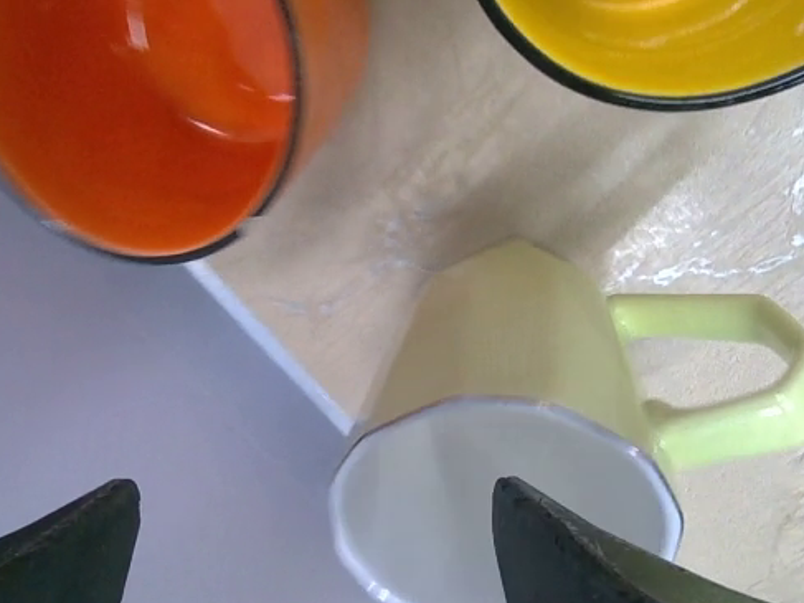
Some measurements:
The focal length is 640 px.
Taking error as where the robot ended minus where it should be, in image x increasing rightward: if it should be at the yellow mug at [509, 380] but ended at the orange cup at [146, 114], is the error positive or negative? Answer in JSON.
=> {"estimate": "negative"}
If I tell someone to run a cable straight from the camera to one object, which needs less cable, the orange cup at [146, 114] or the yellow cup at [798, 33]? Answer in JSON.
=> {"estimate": "the yellow cup"}
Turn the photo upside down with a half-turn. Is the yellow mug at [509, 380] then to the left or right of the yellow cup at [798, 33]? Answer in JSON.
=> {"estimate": "right"}
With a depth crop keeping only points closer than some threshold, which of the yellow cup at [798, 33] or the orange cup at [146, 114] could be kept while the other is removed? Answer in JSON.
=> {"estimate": "the yellow cup"}
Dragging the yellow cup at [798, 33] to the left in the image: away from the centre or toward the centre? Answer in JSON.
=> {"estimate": "toward the centre"}
